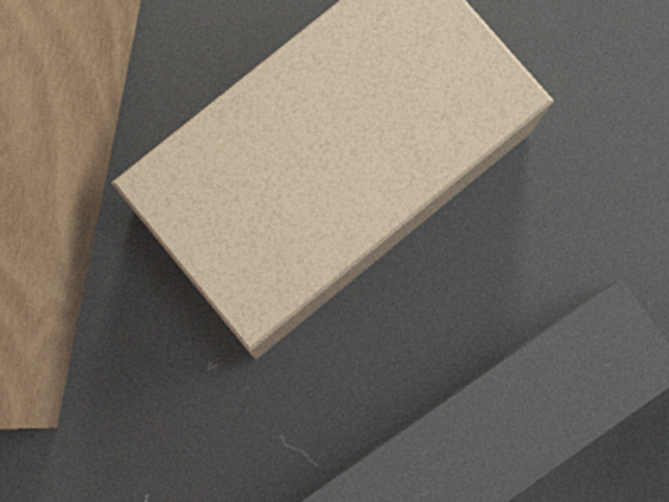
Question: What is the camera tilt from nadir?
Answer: 8 degrees

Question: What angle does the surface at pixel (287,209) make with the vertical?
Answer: 90 degrees

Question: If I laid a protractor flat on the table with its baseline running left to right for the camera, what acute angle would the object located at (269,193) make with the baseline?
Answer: 40 degrees

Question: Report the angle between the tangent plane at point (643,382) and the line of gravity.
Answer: 90 degrees

